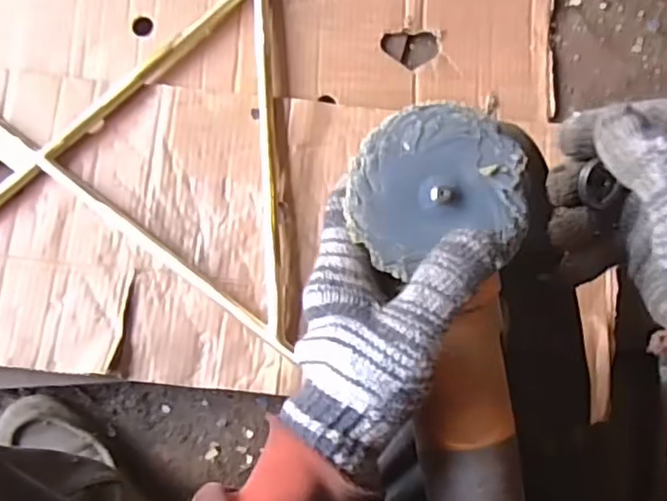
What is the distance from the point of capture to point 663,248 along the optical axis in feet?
1.042

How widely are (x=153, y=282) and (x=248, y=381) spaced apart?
0.484ft

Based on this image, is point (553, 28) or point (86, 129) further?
point (553, 28)

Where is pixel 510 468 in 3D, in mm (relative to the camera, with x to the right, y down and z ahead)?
(102, 127, 353)

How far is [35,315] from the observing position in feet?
2.063

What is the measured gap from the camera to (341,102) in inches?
28.50

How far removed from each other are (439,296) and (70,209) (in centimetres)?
49.5

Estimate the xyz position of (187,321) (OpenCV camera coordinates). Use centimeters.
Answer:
(-15.6, 7.8, 64.5)

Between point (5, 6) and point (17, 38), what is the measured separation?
43 millimetres

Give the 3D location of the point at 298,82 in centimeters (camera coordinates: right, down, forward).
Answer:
(-4.1, -18.8, 72.2)

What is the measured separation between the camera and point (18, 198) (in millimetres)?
657

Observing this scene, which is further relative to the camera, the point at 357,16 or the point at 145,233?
the point at 357,16

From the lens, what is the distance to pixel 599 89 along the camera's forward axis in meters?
0.754

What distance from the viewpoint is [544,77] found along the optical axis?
75.2cm

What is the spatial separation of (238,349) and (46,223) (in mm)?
248

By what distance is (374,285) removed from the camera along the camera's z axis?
327 millimetres

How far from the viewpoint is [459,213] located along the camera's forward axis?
13.11 inches

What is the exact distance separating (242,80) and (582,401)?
497 millimetres

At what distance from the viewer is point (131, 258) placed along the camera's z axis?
0.657 m

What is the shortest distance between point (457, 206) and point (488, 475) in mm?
151

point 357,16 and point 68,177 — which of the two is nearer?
point 68,177
